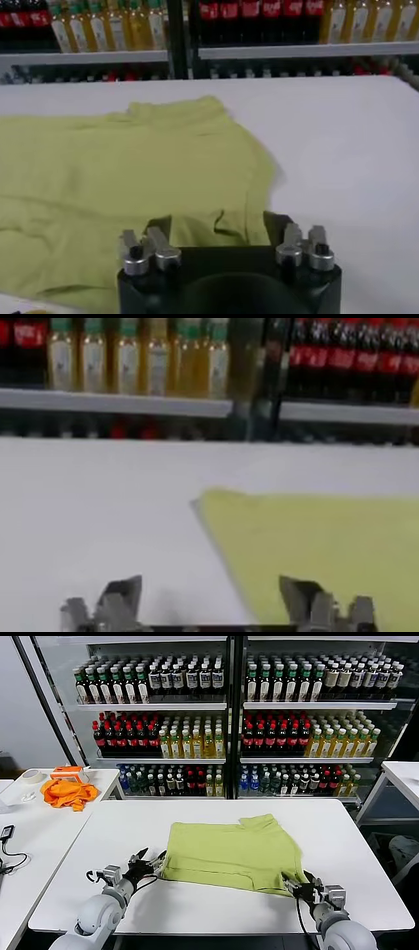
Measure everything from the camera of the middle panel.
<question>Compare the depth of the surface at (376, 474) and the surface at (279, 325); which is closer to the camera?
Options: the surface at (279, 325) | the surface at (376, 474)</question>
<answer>the surface at (376, 474)</answer>
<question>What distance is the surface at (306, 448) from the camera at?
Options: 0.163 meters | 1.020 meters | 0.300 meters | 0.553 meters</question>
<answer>0.553 meters</answer>
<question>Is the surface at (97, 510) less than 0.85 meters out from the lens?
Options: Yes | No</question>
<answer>Yes</answer>
